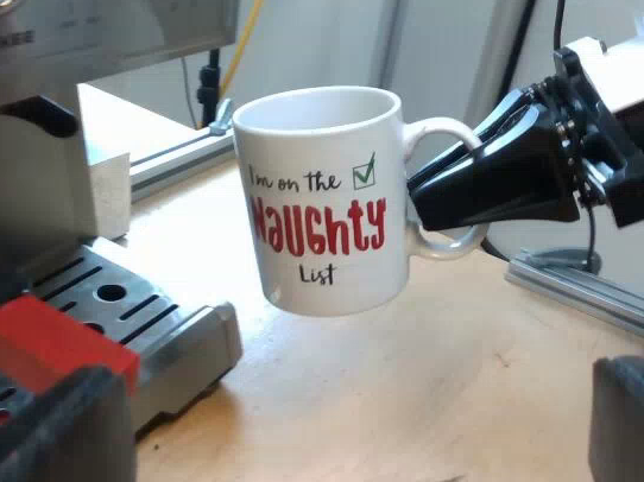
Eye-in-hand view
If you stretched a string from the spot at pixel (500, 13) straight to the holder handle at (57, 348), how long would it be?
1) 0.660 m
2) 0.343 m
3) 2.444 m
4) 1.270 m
4) 1.270 m
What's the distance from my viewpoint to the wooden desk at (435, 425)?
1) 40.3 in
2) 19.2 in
2) 19.2 in
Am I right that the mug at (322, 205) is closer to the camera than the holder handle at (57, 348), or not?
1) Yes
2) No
2) No
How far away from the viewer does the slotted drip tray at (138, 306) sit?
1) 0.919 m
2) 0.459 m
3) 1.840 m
2) 0.459 m
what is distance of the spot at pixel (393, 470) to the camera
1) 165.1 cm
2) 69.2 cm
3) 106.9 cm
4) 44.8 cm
4) 44.8 cm
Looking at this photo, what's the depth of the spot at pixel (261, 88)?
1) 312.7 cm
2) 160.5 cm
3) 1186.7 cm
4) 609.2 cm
2) 160.5 cm
